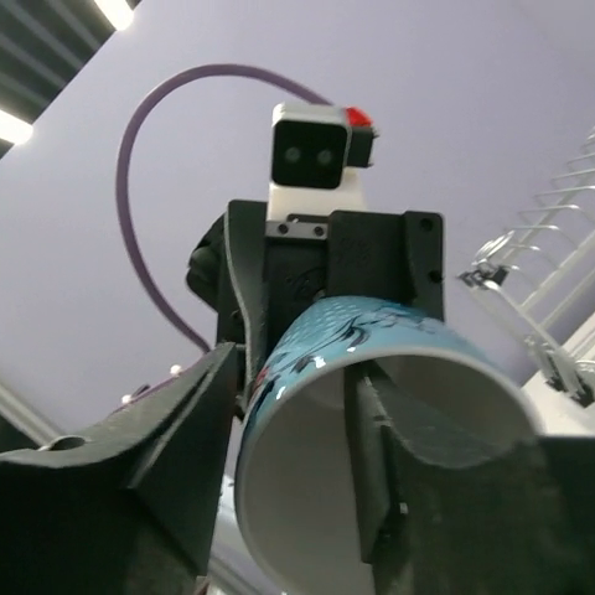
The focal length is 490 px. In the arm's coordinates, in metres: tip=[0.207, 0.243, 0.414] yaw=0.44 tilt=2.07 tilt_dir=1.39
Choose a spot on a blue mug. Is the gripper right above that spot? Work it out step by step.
Blue mug: at (294, 489)
Spot straight below the gripper: (288, 355)
Gap right in the image ≈ -0.029 m
Gap up in the image ≈ -0.002 m
Image right, in the arm's axes = (cos(yaw), sin(yaw)) = (cos(0.44), sin(0.44)) = (0.905, 0.426)
Image up, in the arm's axes = (-sin(yaw), cos(yaw)) = (-0.426, 0.905)
Move = gap right * image right + gap up * image up = -0.029 * (0.905, 0.426) + (-0.002) * (-0.426, 0.905) = (-0.025, -0.014) m
Target = tip + move = (0.207, 0.243) + (-0.025, -0.014) = (0.182, 0.229) m
Distance to move = sqrt((-0.025)^2 + (-0.014)^2) = 0.029 m
Lined up (within 0.02 m)? 0.029 >= 0.02, so no
